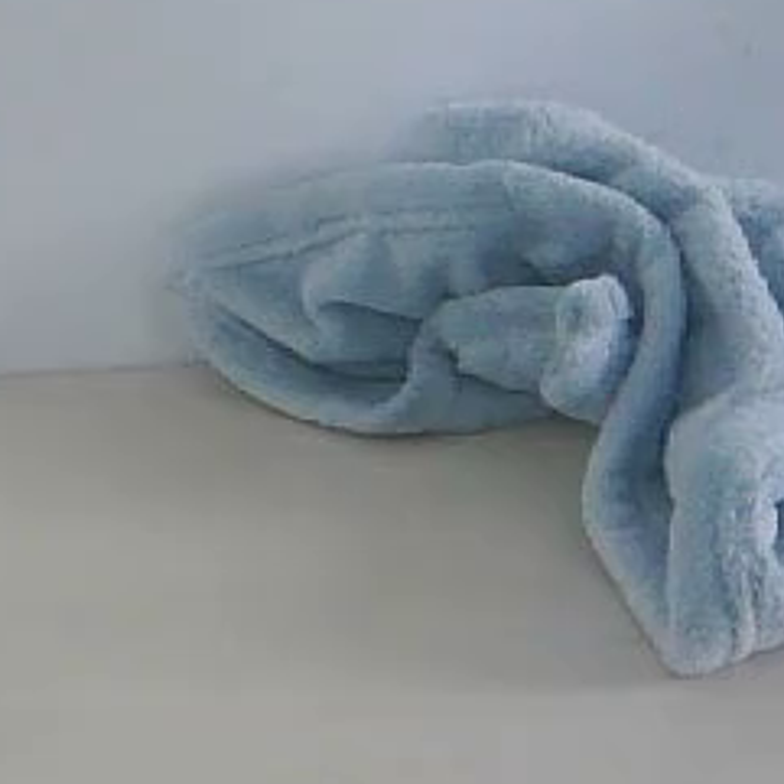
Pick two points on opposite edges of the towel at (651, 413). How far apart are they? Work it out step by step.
Real span: about 14.1 cm
Edge pixels: (634, 612), (673, 158)
Span in pixels = sqrt((673 - 634)^2 + (612 - 158)^2) = 456 px
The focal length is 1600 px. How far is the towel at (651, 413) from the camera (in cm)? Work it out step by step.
Distance = focal length * real span / span in pixels = 1600 * 14.1 / 456 = 49.5 cm
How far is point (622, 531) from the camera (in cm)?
49.5
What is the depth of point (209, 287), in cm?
61.9
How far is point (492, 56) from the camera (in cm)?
61.4
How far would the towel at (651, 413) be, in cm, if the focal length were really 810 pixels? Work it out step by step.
Distance = focal length * real span / span in pixels = 810 * 14.1 / 456 = 25.0 cm
